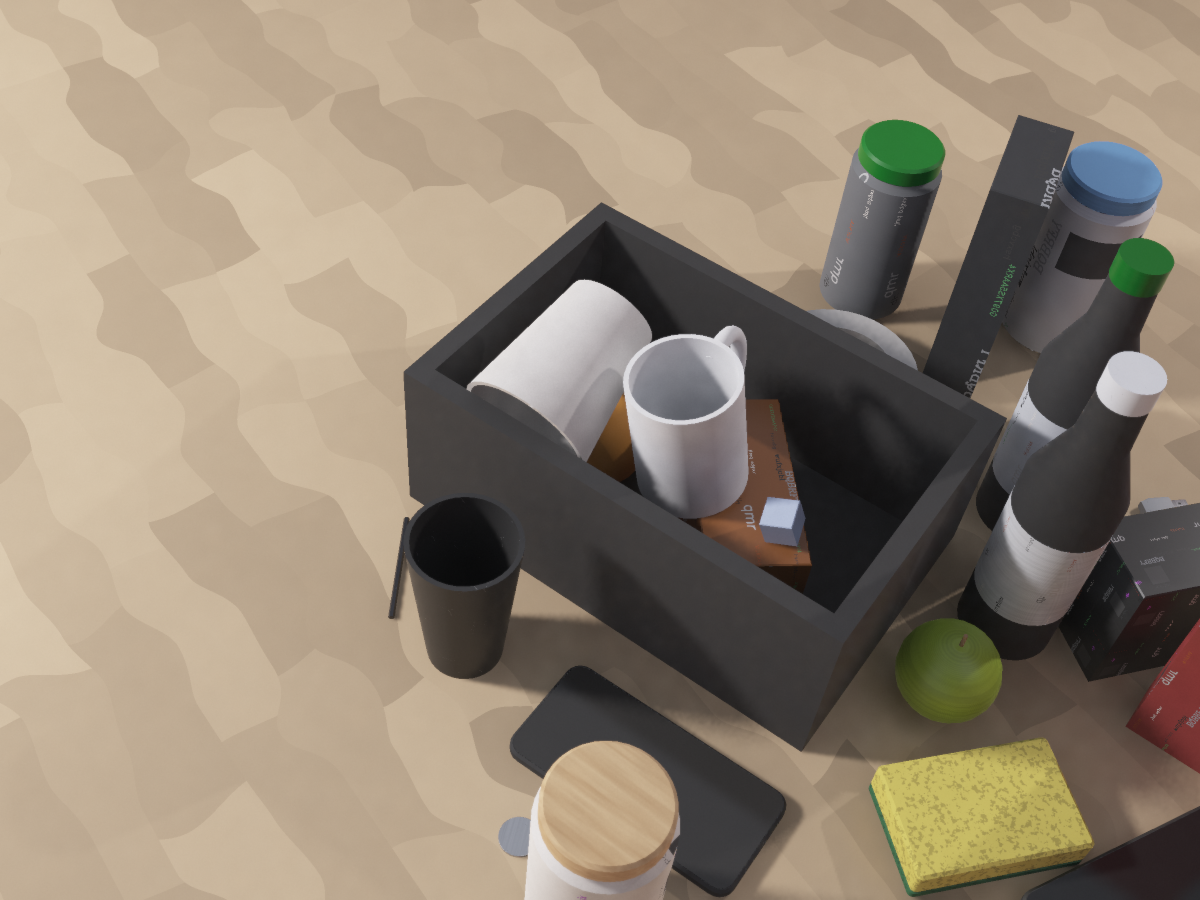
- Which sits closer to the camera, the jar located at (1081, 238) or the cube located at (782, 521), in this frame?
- The cube.
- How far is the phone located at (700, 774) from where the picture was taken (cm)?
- 79.7 cm.
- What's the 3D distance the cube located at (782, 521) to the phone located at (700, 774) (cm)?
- 15.1 cm.
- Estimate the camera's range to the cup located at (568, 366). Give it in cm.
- 79.3 cm.
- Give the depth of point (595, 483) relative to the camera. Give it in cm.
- 78.3 cm.
